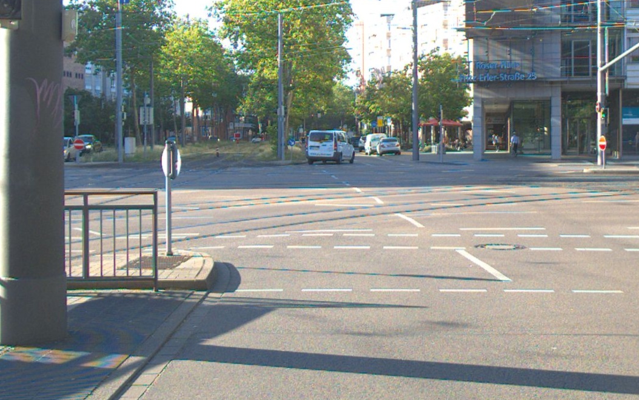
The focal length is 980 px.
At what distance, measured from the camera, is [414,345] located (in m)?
7.51

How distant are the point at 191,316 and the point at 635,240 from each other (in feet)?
27.8

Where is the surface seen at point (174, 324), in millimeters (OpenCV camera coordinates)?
(-1198, 978, 8297)

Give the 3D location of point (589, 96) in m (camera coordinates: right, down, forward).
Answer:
(18.66, -6.79, 66.36)

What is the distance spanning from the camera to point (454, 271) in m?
11.6

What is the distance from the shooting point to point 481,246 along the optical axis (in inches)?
556

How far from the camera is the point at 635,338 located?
302 inches

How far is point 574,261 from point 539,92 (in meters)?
51.5

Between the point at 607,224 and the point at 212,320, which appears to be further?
the point at 607,224

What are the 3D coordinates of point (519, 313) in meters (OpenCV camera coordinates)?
(1.79, 0.96, 8.71)

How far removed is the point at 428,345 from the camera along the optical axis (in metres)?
7.38

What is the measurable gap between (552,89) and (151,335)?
56990 mm

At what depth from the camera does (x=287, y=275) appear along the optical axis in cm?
1120

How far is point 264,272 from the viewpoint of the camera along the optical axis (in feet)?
37.8

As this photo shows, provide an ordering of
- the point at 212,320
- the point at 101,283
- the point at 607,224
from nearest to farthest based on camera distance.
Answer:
1. the point at 212,320
2. the point at 101,283
3. the point at 607,224

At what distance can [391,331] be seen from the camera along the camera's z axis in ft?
26.3

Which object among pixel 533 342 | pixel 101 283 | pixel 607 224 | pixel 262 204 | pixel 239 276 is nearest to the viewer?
pixel 533 342

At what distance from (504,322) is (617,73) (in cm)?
5641

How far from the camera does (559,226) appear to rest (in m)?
17.2

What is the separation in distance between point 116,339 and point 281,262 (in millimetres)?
4767

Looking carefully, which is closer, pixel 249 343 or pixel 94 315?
pixel 249 343

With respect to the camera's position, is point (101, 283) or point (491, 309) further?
point (101, 283)

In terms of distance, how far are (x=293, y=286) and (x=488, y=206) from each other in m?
12.3
